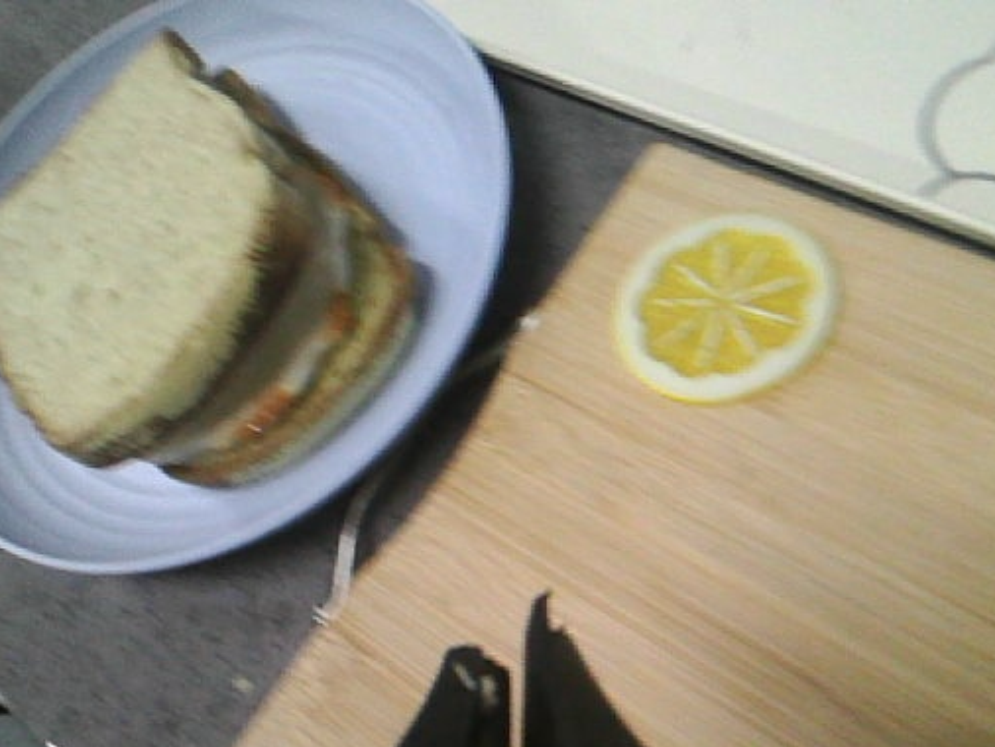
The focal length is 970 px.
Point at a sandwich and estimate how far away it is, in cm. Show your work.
Pixel: (187, 289)
Edge pixels: (47, 439), (320, 153)
Apparent size = sqrt((320 - 47)^2 + (439 - 153)^2) = 395 px
Actual size: about 12.2 cm
Depth = focal length * actual size / apparent size = 970 * 12.2 / 395 = 30.0 cm
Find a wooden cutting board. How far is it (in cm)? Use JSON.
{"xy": [842, 588], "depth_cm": 24.0}
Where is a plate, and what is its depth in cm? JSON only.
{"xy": [378, 83], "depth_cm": 34.7}
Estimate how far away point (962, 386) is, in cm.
24.7
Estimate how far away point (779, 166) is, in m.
0.29
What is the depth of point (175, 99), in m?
0.31
